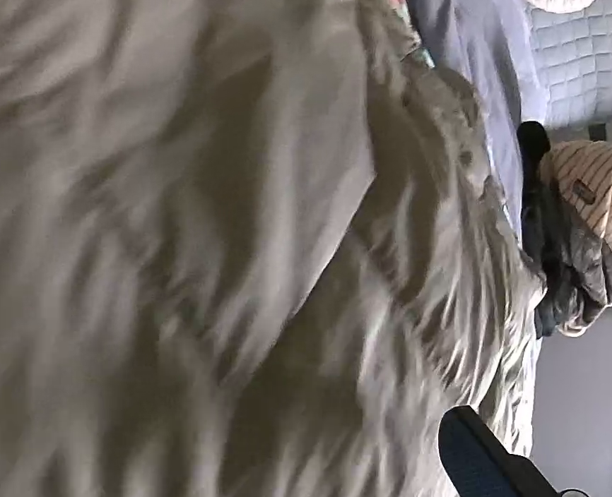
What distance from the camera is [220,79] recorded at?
84mm

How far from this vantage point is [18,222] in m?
0.054

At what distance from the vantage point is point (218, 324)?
8.0 cm

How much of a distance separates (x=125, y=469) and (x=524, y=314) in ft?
0.731

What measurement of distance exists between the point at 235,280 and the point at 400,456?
7.1cm

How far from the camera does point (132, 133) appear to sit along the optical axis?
71mm

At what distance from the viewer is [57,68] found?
0.058 m

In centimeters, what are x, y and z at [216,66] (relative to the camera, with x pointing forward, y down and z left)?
(8.4, -3.8, 1.7)

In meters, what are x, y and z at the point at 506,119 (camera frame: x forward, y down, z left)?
(0.639, -0.212, -0.329)

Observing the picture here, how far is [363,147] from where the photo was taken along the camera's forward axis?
0.116m

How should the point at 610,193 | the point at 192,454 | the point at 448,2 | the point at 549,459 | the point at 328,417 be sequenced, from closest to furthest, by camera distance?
1. the point at 192,454
2. the point at 328,417
3. the point at 448,2
4. the point at 610,193
5. the point at 549,459

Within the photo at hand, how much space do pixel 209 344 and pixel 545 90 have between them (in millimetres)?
1658

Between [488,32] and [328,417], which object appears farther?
[488,32]

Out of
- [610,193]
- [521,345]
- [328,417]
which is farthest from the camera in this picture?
[610,193]

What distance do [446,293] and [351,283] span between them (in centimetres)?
4.5

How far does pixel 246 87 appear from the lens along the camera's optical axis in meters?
0.088

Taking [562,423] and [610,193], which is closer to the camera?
[610,193]

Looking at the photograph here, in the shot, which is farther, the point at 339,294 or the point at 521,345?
the point at 521,345

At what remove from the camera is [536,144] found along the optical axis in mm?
812

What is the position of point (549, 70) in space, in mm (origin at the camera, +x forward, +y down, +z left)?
(1285, -638, -874)

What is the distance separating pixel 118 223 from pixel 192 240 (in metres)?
0.015

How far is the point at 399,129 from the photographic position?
0.133 m

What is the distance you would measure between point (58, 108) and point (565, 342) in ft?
5.508
